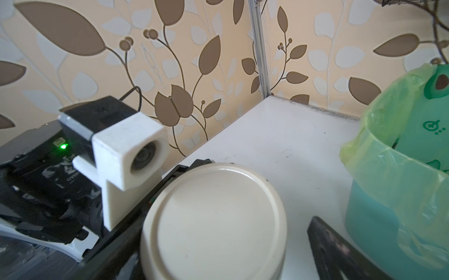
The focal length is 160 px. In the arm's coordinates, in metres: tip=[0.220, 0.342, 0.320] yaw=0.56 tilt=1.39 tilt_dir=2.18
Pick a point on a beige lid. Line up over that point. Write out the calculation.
Beige lid: at (213, 218)
Going straight down, the gripper lands at: (228, 226)
Error right in the image ~ -0.006 m
Error up in the image ~ -0.001 m
Image right, in the arm's axes = (cos(yaw), sin(yaw)) = (cos(0.56), sin(0.56)) = (0.847, 0.531)
Image up, in the arm's axes = (-sin(yaw), cos(yaw)) = (-0.531, 0.847)
Move = error right * image right + error up * image up = -0.006 * (0.847, 0.531) + (-0.001) * (-0.531, 0.847) = (-0.005, -0.004) m
Goal = tip + move = (0.220, 0.342) + (-0.005, -0.004) = (0.215, 0.338) m
Distance to move = sqrt((-0.005)**2 + (-0.004)**2) = 0.006 m
Already lined up (within 0.02 m)? 0.006 < 0.02, so yes
